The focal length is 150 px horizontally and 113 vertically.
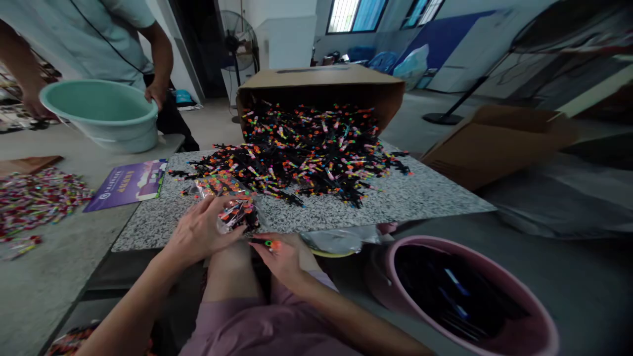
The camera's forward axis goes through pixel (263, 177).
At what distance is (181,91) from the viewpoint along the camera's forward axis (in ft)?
8.793

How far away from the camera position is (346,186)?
1.721 ft

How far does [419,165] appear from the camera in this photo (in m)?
0.637

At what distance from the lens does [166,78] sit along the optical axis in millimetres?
680

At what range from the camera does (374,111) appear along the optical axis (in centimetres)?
58.6

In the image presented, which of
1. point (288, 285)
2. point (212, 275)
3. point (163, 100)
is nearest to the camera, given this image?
point (288, 285)

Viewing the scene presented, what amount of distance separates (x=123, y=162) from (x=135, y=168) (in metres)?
0.101

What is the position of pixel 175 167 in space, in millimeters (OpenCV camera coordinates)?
(-402, -62, 705)

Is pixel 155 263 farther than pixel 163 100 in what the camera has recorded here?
No

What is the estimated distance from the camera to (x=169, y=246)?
0.214 meters

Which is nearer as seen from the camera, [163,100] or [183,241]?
[183,241]

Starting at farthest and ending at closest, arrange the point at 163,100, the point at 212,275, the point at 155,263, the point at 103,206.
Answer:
the point at 163,100
the point at 103,206
the point at 212,275
the point at 155,263

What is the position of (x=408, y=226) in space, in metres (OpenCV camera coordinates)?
(0.778, 0.343, 0.830)

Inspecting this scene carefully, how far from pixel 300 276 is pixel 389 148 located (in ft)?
2.674

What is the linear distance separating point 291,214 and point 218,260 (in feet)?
0.951

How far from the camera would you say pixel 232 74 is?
181.0cm

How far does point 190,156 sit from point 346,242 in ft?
2.801

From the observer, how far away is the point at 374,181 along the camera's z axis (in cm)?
57.5

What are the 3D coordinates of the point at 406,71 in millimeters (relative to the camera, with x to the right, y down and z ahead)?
(2736, -2705, 2946)

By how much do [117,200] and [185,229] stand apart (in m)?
0.542

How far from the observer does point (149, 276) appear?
0.197 m

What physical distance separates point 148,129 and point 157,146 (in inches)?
10.79

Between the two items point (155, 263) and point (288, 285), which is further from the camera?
point (288, 285)
